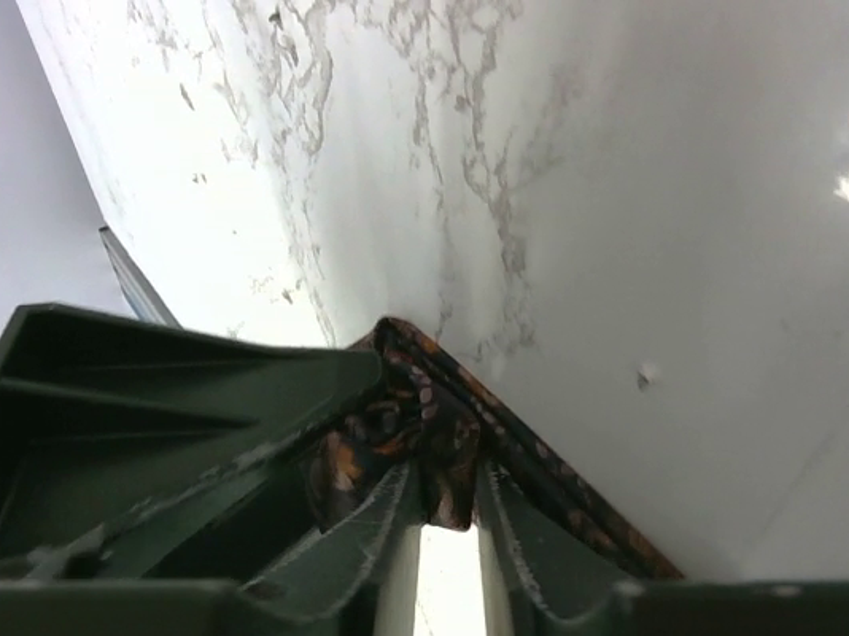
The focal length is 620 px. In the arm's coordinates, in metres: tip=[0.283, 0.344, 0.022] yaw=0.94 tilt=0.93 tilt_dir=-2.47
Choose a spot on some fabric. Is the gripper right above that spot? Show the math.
Fabric: at (436, 417)
Going straight down, the gripper lands at: (448, 469)
Offset right in the picture: about -0.005 m
Offset up in the picture: about 0.014 m
Picture right, in the arm's axes = (cos(yaw), sin(yaw)) = (cos(0.94), sin(0.94)) = (0.590, 0.808)
Picture up, in the arm's axes = (-sin(yaw), cos(yaw)) = (-0.808, 0.590)
Move = offset right * picture right + offset up * picture up = -0.005 * (0.590, 0.808) + 0.014 * (-0.808, 0.590) = (-0.014, 0.004) m
New position = tip + move = (0.283, 0.344) + (-0.014, 0.004) = (0.269, 0.348) m
Length of the move = sqrt((-0.014)^2 + 0.004^2) = 0.015 m
Lined up (within 0.02 m)? 0.015 < 0.02, so yes
